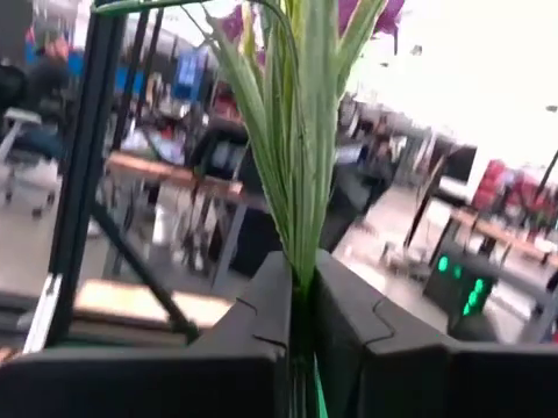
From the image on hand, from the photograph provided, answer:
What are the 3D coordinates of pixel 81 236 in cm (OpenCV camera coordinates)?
(-27.6, 3.8, 50.9)

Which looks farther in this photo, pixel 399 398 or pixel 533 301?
pixel 533 301

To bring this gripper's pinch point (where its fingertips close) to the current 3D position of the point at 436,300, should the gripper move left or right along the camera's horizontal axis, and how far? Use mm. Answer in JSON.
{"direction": "right", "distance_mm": 1414}

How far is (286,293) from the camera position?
0.077m

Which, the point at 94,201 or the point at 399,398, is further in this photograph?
the point at 94,201

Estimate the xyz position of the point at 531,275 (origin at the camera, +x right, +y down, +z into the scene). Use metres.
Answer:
(2.101, 0.558, 3.273)

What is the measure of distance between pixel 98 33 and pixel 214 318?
0.504m

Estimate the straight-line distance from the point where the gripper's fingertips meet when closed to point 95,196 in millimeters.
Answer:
465

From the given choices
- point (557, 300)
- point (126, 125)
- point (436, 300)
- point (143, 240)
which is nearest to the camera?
point (126, 125)

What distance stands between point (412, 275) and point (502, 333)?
909 mm

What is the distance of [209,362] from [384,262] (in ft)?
13.882

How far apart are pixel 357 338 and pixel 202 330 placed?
2.045 feet

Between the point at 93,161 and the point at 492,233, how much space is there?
3.582 meters

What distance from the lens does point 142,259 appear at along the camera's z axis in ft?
1.810

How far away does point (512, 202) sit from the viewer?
3.552m

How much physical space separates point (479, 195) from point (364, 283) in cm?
409.7

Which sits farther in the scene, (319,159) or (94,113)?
(94,113)

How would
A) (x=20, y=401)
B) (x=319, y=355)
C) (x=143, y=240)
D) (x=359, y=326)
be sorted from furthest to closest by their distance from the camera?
(x=143, y=240)
(x=319, y=355)
(x=359, y=326)
(x=20, y=401)

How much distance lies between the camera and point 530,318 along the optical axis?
3153 mm

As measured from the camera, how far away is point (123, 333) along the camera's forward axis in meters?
0.573

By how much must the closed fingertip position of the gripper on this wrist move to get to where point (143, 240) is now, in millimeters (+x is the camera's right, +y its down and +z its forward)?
(-926, 199, 2397)

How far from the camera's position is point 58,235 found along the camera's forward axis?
1.629 ft

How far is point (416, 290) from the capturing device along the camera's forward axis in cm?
365.7

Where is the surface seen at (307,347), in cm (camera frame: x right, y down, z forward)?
(0.7, 3.4, 9.4)

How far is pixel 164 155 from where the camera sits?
5.979ft

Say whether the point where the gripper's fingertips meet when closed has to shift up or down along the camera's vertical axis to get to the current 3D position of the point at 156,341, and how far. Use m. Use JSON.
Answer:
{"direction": "down", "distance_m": 0.192}

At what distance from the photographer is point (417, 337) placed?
6.1 centimetres
